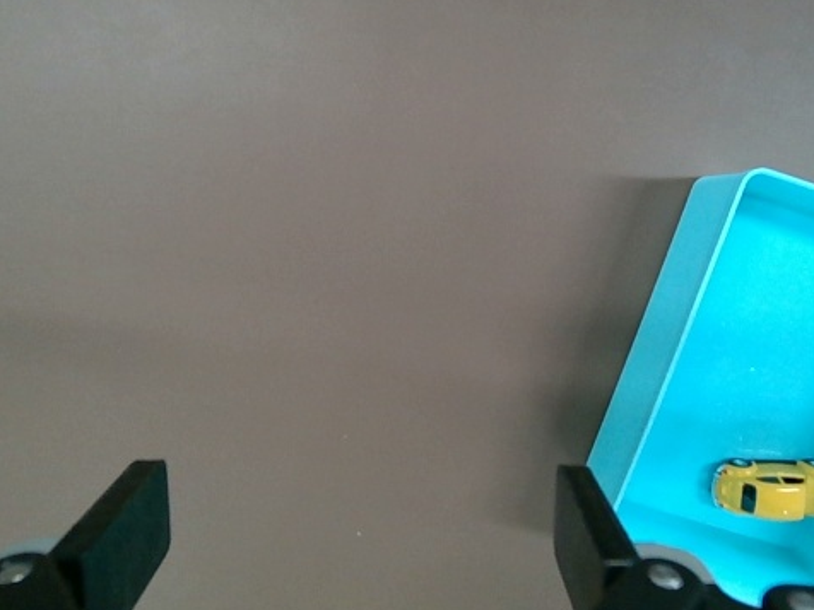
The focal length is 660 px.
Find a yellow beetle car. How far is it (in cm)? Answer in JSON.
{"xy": [766, 489], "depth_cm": 56.5}
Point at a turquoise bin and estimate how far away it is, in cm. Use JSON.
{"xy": [796, 335], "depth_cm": 57.9}
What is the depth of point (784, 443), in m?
0.59
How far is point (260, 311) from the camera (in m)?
0.58
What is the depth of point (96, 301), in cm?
57.8
